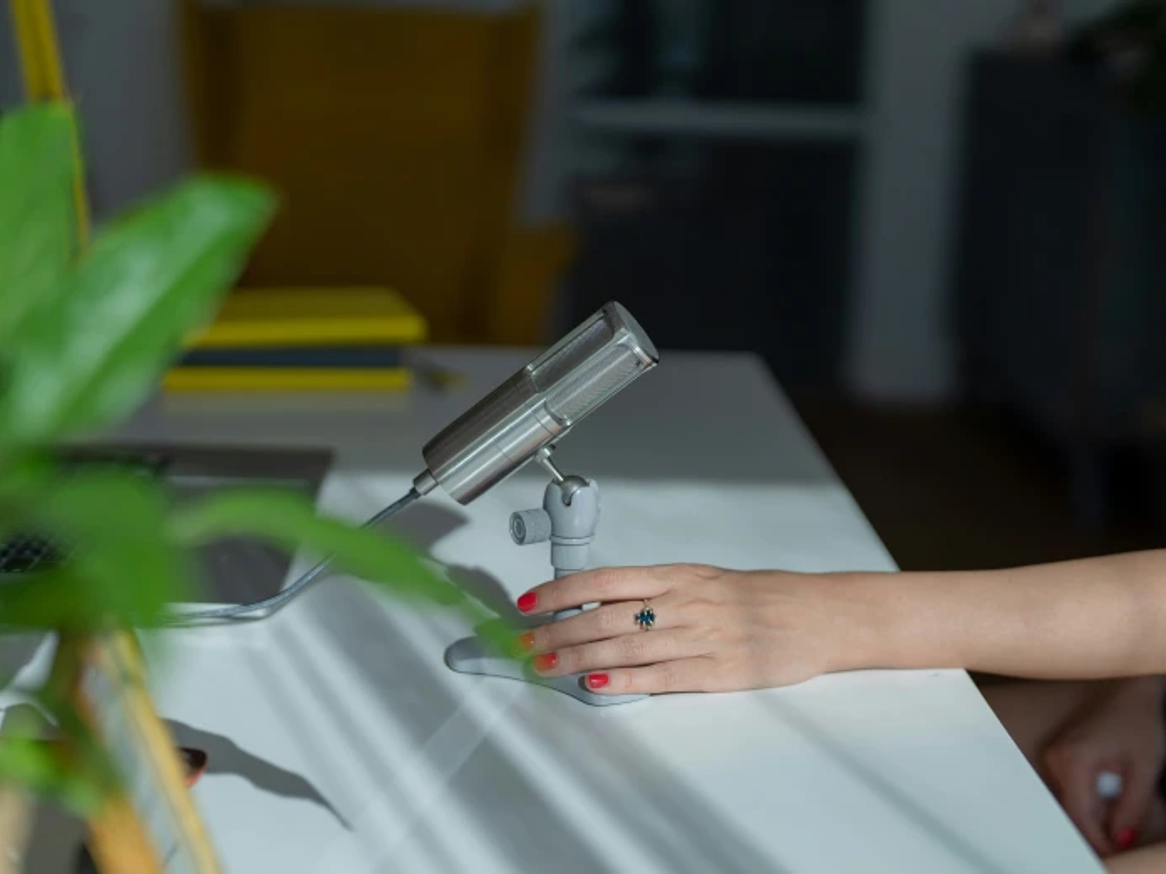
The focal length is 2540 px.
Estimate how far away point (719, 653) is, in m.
1.378
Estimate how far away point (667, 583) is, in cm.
138.7
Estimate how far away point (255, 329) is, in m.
2.027
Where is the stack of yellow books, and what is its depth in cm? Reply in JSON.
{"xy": [302, 342], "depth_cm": 203.0}
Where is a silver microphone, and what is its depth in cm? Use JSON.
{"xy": [536, 406], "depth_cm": 136.9}
